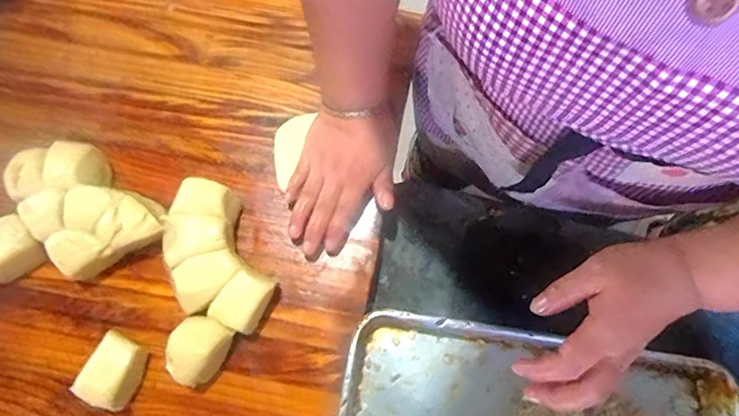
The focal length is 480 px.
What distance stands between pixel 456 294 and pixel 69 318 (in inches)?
16.97

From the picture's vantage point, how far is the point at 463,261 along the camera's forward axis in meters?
0.573

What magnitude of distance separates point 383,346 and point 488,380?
0.395 feet

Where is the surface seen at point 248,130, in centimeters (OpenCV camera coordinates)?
(-14.3, -9.1, 56.0)

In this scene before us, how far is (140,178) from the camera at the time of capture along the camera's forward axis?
54.1 centimetres

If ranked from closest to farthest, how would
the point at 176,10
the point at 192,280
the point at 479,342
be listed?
the point at 192,280, the point at 479,342, the point at 176,10

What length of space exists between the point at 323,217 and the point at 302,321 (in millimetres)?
112

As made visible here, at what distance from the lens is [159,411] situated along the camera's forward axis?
19.40 inches

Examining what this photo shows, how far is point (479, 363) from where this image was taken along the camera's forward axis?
20.85 inches

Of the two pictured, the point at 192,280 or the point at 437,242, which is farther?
the point at 437,242

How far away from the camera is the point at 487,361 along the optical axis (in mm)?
529

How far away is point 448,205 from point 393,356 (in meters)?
0.193

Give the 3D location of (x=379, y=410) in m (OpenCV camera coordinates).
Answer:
(0.011, 0.222, 0.523)

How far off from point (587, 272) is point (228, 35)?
0.482m

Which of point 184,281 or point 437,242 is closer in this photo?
point 184,281

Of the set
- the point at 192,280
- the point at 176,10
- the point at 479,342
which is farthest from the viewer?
the point at 176,10

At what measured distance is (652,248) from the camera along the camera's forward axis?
0.352 metres

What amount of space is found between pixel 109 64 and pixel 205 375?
15.41 inches

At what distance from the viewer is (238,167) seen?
55.2cm

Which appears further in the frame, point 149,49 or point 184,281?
point 149,49

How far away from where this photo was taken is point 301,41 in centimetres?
58.1

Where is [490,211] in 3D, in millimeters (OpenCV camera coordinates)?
(148, 4, 584)

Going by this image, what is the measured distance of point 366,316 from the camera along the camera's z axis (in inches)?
19.90
